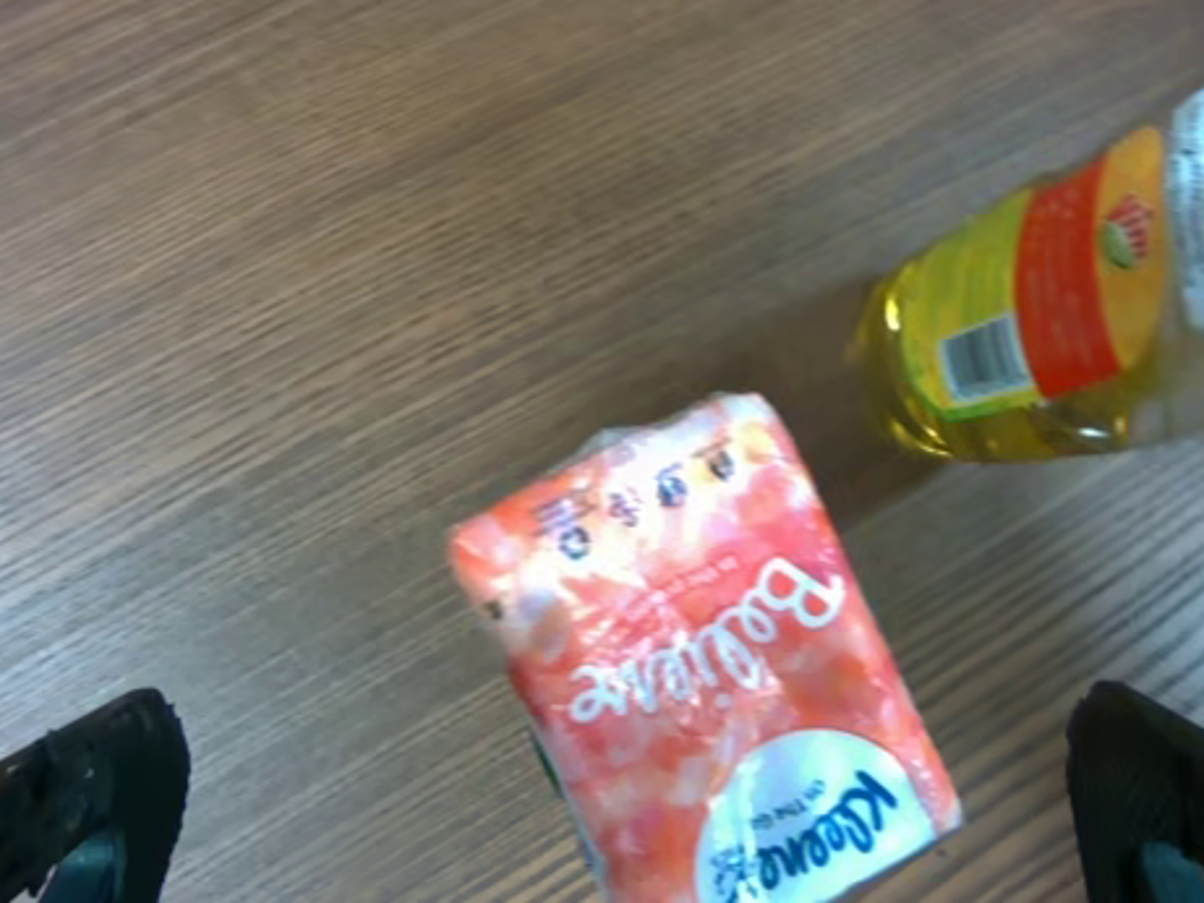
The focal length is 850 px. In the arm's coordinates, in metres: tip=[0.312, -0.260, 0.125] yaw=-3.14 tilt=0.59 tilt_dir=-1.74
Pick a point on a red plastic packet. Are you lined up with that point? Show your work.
Red plastic packet: pixel (659, 580)
Where the gripper would land: (602, 695)
Gap right in the picture ≈ 0.008 m
Gap up in the picture ≈ 0.016 m
Picture right, in the arm's axes = (cos(yaw), sin(yaw)) = (cos(-3.14), sin(-3.14)) = (-1.000, -0.002)
Picture up, in the arm's axes = (-sin(yaw), cos(yaw)) = (0.002, -1.000)
Move = gap right · picture right + gap up · picture up = 0.008 · (-1.000, -0.002) + 0.016 · (0.002, -1.000) = (-0.008, -0.016) m
New position = tip + move = (0.312, -0.260) + (-0.008, -0.016) = (0.304, -0.276) m
Distance to move = √((-0.008)² + (-0.016)²) = 0.018 m
Lined up (within 0.02 m)? 0.018 < 0.02, so yes
